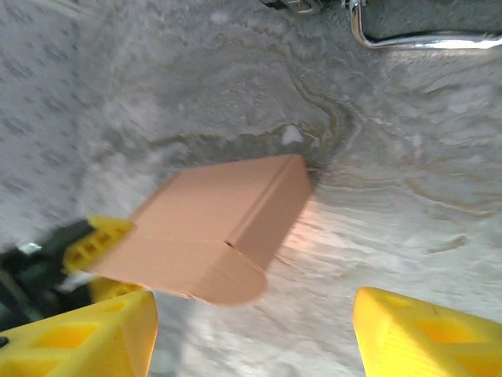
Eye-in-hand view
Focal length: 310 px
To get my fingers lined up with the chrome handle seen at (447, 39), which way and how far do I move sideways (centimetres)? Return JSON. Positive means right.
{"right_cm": 12.2}

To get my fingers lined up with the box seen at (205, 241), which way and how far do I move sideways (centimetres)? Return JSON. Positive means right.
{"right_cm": -3.0}

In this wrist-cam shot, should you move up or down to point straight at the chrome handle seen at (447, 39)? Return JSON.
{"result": "up"}

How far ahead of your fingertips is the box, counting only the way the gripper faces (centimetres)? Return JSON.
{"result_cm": 9.3}

